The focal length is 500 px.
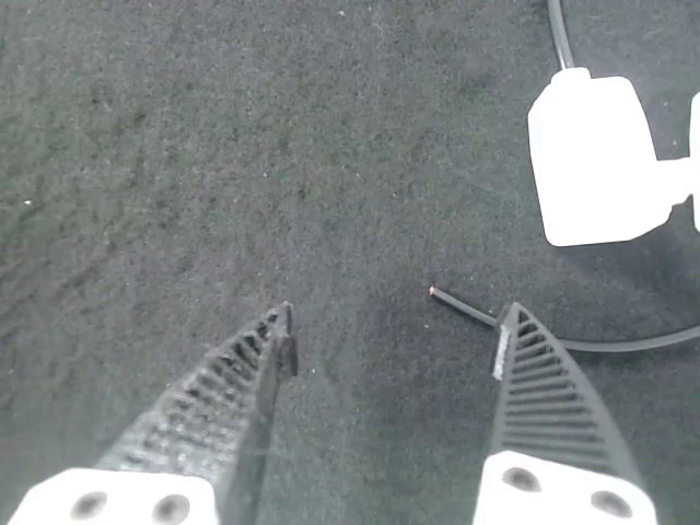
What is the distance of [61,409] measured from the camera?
0.160 m

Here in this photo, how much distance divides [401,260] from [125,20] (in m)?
0.139

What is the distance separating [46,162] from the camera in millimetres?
178

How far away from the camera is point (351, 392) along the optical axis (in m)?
0.154

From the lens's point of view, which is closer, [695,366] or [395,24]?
[695,366]

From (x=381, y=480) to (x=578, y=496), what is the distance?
0.084 m

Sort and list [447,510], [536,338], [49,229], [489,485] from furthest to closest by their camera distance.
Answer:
1. [49,229]
2. [447,510]
3. [536,338]
4. [489,485]

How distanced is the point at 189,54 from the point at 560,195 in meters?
0.138

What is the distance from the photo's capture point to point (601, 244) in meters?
0.159

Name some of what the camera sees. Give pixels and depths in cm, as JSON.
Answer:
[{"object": "white plug", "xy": [596, 159], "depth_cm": 14.5}]

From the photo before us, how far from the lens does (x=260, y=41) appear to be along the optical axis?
0.597 feet

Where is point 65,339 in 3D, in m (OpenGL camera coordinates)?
(-0.092, -0.028, -0.164)

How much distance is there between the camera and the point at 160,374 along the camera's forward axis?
0.160m

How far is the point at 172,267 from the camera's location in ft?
0.547

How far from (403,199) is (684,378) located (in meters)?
0.100

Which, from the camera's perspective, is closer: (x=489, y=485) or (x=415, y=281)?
(x=489, y=485)

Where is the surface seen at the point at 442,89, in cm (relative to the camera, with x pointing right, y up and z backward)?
(3.4, 5.7, -17.3)

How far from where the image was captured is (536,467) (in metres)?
0.078
